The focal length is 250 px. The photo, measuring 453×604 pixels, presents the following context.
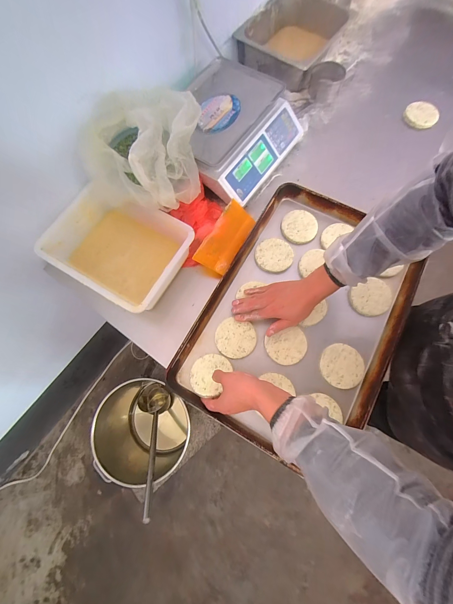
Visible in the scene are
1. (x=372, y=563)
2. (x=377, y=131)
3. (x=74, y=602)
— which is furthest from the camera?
(x=74, y=602)

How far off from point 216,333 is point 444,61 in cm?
121.8

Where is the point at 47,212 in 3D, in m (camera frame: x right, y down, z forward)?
(-0.806, -0.402, 1.125)

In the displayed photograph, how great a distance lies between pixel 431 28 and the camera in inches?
37.06

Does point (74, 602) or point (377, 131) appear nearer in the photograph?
point (377, 131)

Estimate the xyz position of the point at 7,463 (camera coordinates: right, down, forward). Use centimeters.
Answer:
(-100.6, 73.9, 114.7)

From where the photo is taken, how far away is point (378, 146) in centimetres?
78.0

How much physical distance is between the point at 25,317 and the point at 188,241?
710 mm

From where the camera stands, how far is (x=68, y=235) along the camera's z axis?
24.39 inches

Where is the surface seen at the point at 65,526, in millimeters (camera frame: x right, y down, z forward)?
(-762, 1058, 1179)

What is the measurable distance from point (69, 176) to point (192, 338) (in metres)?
1.005

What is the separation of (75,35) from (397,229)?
0.992 m

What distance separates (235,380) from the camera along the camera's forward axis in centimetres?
44.4

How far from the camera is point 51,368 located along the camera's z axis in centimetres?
103.6

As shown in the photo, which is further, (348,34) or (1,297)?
(348,34)

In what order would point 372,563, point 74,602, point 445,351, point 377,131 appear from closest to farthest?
1. point 372,563
2. point 445,351
3. point 377,131
4. point 74,602

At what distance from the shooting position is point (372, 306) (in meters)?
0.591

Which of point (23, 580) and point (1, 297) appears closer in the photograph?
point (1, 297)

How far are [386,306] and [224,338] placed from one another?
1.273 ft

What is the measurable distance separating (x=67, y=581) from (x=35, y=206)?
1.678 m

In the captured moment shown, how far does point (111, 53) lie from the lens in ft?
2.448

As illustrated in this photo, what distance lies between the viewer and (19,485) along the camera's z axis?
4.020ft

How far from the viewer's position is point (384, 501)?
0.275 meters
